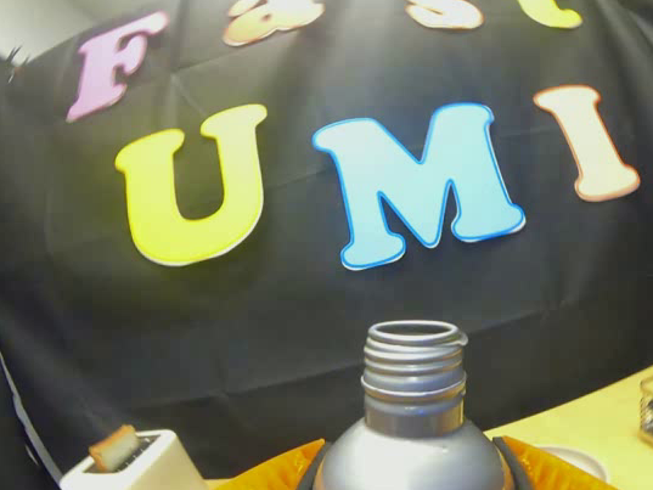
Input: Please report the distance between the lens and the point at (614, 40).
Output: roughly 27 in
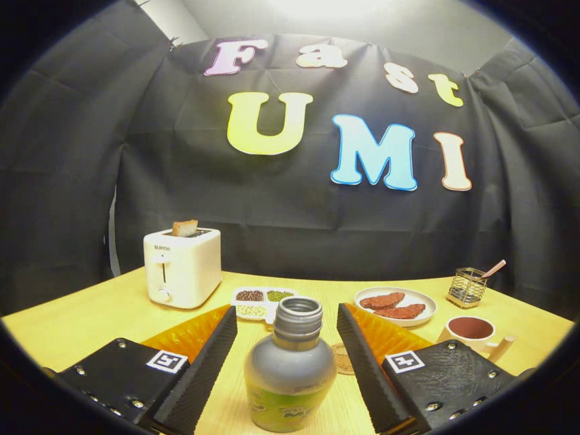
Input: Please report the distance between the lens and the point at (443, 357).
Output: roughly 2 in
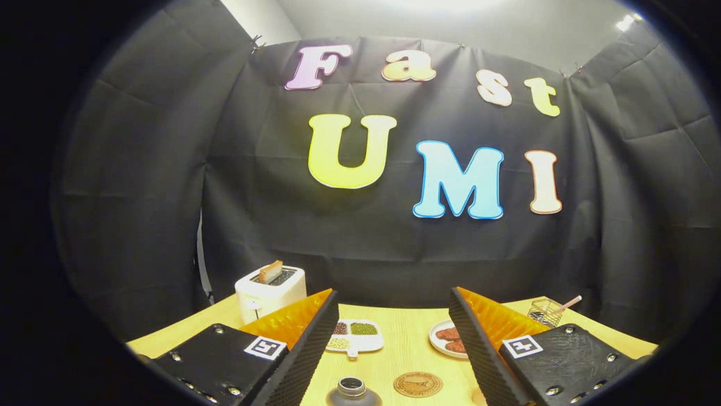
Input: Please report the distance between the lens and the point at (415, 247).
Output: roughly 27 in
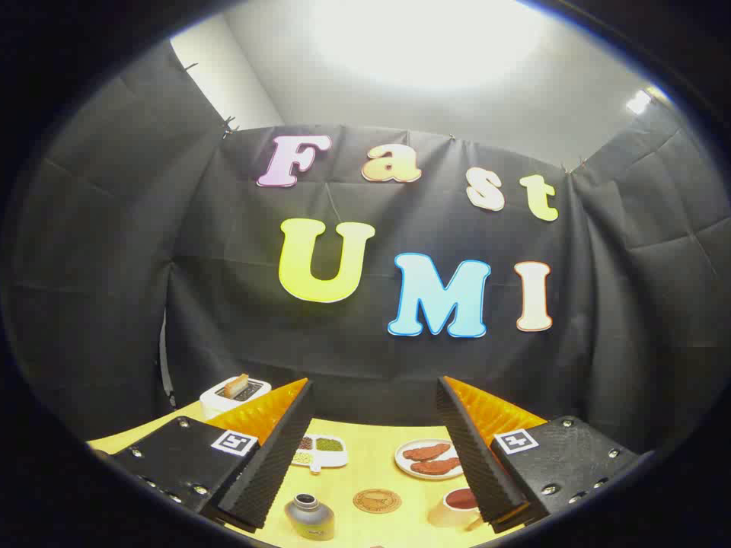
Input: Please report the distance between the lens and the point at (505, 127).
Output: roughly 54 in
